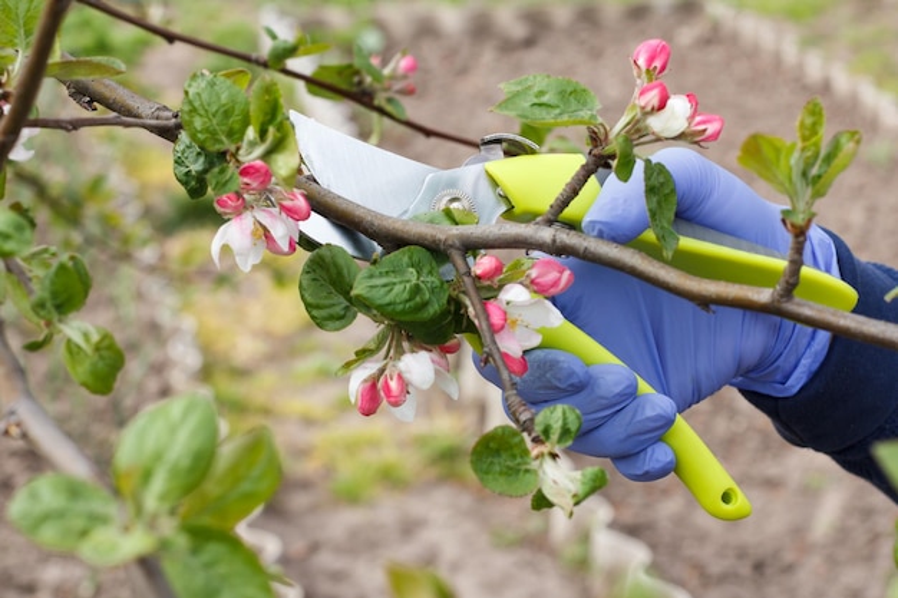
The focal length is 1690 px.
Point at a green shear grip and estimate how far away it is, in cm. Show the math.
Position in the image: (676, 438)
Opposite edges: (561, 324), (746, 516)
Size in the image = sqrt((746 - 561)^2 + (516 - 324)^2) = 267 px
Real size ≈ 9.4 cm
Distance = focal length * real size / size in the image = 1690 * 9.4 / 267 = 59.5 cm
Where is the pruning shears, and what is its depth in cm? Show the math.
Position in the image: (522, 202)
Opposite edges: (294, 112), (849, 310)
Size in the image = sqrt((849 - 294)^2 + (310 - 112)^2) = 589 px
Real size ≈ 20.7 cm
Distance = focal length * real size / size in the image = 1690 * 20.7 / 589 = 59.4 cm
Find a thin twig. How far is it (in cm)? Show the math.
Position in the image: (494, 349)
Opposite edges: (454, 250), (531, 440)
Size in the image = sqrt((531 - 454)^2 + (440 - 250)^2) = 205 px
Real size ≈ 5.8 cm
Distance = focal length * real size / size in the image = 1690 * 5.8 / 205 = 47.8 cm
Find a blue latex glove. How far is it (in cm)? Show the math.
Position in the image: (670, 323)
Opposite edges: (584, 452), (759, 197)
Size in the image = sqrt((759 - 584)^2 + (452 - 197)^2) = 309 px
Real size ≈ 12.1 cm
Distance = focal length * real size / size in the image = 1690 * 12.1 / 309 = 66.2 cm
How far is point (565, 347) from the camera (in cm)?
59.8
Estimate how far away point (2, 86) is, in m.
0.508
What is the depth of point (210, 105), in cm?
47.0
